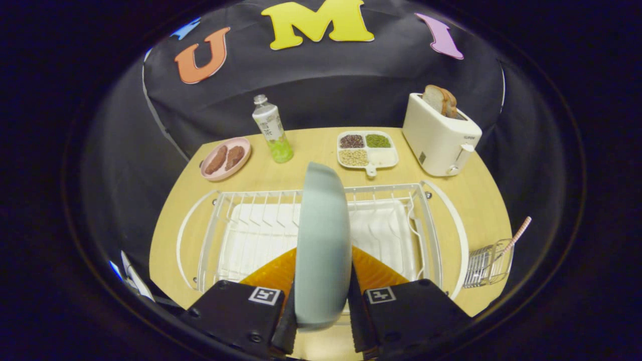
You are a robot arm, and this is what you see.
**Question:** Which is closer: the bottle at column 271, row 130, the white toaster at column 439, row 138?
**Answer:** white toaster

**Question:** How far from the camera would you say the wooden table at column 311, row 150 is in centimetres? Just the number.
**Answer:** 46.0

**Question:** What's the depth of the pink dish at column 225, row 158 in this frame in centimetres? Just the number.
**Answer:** 47.3

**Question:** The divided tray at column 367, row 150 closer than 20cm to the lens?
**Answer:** no

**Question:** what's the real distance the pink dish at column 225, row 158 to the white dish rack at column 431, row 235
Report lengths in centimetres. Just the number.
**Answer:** 60.7

